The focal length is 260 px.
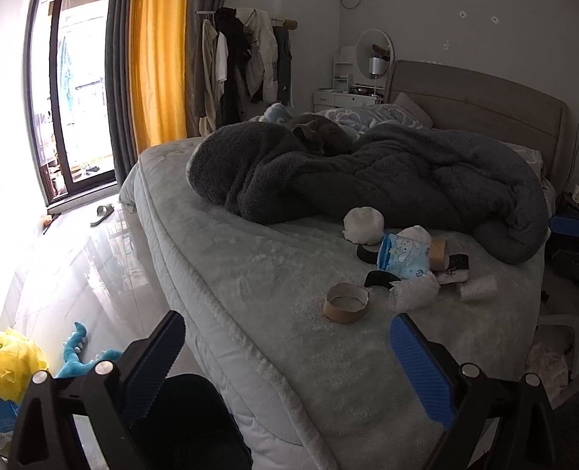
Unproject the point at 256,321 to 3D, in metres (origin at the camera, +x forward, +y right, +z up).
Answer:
(0.278, -0.037, -0.096)

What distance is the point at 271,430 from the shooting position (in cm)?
20.3

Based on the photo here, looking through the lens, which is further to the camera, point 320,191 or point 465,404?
point 320,191

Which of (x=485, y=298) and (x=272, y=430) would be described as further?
(x=485, y=298)

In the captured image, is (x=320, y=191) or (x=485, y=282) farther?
(x=320, y=191)

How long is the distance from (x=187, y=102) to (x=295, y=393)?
2011 millimetres

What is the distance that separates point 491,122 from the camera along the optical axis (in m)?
1.25

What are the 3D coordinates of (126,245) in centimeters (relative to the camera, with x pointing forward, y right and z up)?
(115.9, -84.3, -4.9)

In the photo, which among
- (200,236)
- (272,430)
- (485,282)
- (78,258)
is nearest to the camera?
(272,430)

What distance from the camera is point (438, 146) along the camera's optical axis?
20.15 inches

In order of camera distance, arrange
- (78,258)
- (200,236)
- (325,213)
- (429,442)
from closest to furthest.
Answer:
(429,442), (200,236), (325,213), (78,258)

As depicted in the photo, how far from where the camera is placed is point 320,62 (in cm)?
224.9

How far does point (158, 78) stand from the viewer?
144.0 cm

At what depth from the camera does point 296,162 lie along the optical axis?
0.43 meters

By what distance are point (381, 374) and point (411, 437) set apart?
0.235 feet

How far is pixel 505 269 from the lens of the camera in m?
0.35

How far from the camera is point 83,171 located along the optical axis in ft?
5.55

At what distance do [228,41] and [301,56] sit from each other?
98.1 centimetres

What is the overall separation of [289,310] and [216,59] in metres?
1.81

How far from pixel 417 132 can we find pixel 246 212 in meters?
0.47

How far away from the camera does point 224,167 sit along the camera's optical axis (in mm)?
461

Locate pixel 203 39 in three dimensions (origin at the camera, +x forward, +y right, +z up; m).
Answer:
(1.323, -0.574, 1.331)

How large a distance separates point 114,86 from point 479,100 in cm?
254.4
